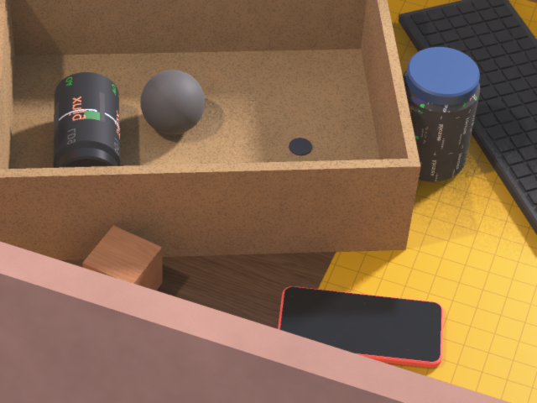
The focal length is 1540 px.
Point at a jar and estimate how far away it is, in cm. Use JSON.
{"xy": [86, 122], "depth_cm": 152.1}
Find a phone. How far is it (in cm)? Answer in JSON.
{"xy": [367, 324], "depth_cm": 144.5}
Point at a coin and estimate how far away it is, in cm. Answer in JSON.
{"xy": [300, 146], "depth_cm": 160.2}
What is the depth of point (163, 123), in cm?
157.0
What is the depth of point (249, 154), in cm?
159.4
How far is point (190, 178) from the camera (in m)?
1.418
